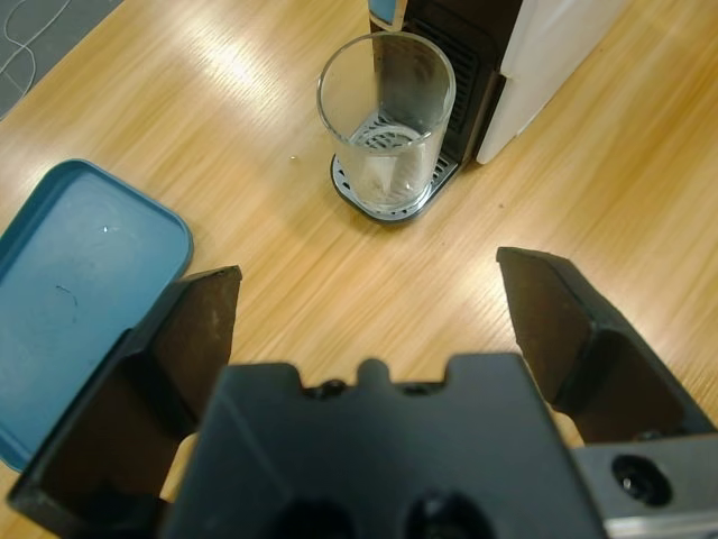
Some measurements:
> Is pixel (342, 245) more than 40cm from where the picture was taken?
No
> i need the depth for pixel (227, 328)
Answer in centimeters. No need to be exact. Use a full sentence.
The camera is separated from pixel (227, 328) by 11cm.
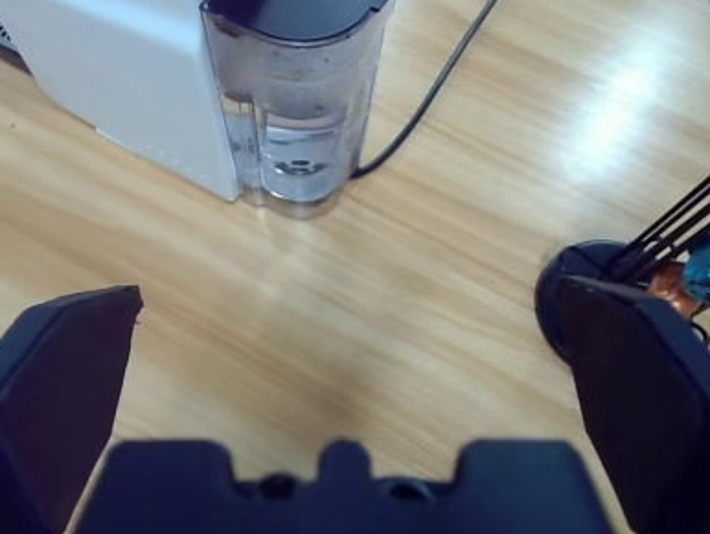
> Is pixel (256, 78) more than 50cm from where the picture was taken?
No
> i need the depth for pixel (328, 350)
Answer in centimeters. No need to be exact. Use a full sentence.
The camera is separated from pixel (328, 350) by 37cm.
